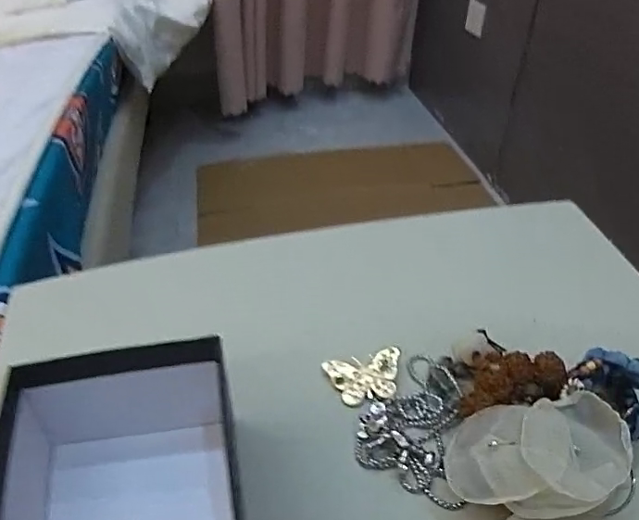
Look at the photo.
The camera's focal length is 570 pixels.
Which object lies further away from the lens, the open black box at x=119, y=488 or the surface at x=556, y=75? the surface at x=556, y=75
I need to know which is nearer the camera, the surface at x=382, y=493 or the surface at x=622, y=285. the surface at x=382, y=493
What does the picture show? A pale tabletop holds an open box and a pile of jewelry and accessories, with a bed, a pink curtain and flat cardboard on the floor behind it.
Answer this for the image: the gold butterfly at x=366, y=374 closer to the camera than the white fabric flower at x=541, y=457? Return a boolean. false
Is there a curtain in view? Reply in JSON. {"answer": "yes"}
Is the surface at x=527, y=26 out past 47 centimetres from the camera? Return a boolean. true
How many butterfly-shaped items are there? There is one butterfly-shaped item.
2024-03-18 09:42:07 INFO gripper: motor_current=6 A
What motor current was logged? The logged motor current was 6 A.
